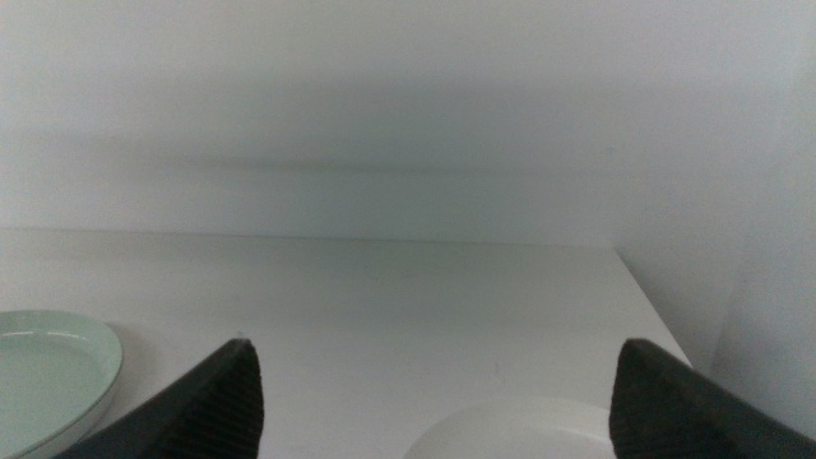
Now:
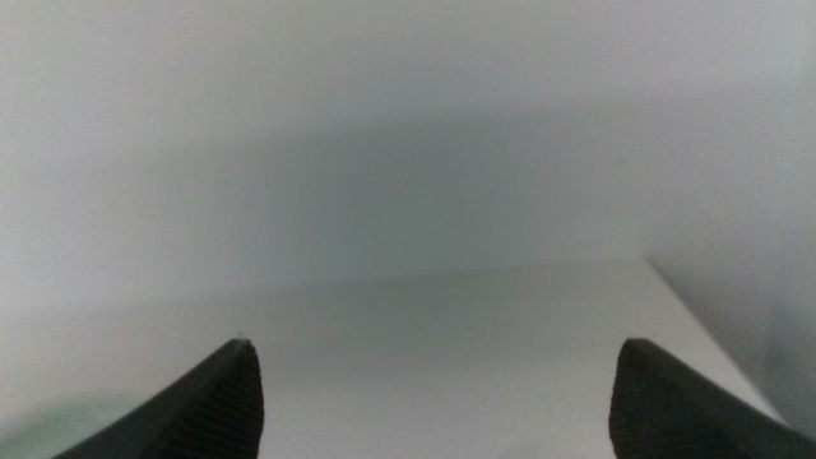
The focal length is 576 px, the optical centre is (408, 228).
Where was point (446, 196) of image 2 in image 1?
[427, 160]
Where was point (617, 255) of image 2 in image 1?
[587, 239]
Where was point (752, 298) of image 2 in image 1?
[710, 296]
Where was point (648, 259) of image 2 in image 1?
[616, 246]
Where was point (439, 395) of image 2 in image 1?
[399, 353]
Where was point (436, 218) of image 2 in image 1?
[414, 181]
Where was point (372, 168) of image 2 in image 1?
[355, 121]
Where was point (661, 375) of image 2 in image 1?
on the gripper
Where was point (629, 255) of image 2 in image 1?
[598, 240]
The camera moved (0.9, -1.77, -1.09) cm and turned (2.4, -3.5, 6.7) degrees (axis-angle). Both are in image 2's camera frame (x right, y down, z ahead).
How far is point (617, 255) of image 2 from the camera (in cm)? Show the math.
In image 1: (587, 239)
Lens distortion: small
Without the rotation = (587, 239) rotated by (-2.4, 3.5, -6.7) degrees = (628, 240)
Shift in y = 240 − 255 = -15 px
Pixels from centre = 240 − 228 = 12 px
Depth = (focal length × move down − pixels from centre × move ahead) ÷ shift = (576 × (-1.77) − 12 × (-1.09)) ÷ (-15) = (-1019.52 − (-13.08)) ÷ (-15) = -1006.44 ÷ (-15) = 67.1 cm
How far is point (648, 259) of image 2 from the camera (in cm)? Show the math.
In image 1: (616, 246)
Lens distortion: small
Without the rotation = (616, 246) rotated by (-2.4, 3.5, -6.7) degrees = (659, 244)
Shift in y = 244 − 259 = -15 px
Pixels from centre = 244 − 228 = 16 px
Depth = (focal length × move down − pixels from centre × move ahead) ÷ shift = (576 × (-1.77) − 16 × (-1.09)) ÷ (-15) = (-1019.52 − (-17.44)) ÷ (-15) = -1002.08 ÷ (-15) = 66.8 cm
